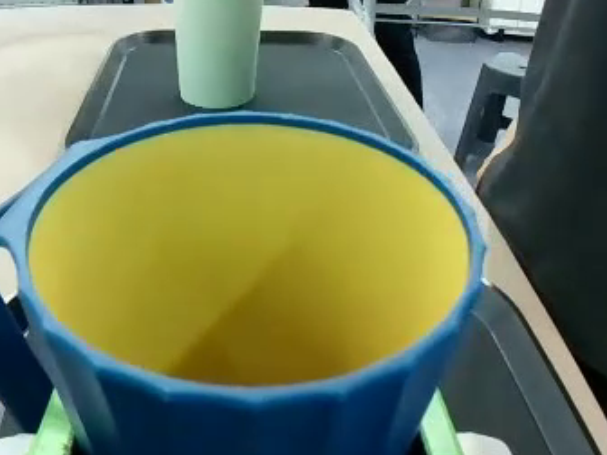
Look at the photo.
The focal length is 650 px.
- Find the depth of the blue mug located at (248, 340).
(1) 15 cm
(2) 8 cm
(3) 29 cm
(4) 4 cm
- 1
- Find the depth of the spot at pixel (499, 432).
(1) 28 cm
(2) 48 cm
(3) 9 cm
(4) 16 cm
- 1
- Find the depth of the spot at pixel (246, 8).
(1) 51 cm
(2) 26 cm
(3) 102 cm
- 1
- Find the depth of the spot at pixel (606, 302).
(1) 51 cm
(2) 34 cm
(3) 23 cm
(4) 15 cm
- 2
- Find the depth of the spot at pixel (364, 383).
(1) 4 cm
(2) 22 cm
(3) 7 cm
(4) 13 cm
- 3
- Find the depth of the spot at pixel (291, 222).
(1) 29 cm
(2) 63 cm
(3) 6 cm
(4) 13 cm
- 4
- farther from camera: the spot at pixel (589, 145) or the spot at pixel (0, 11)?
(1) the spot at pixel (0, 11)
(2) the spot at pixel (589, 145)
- 1
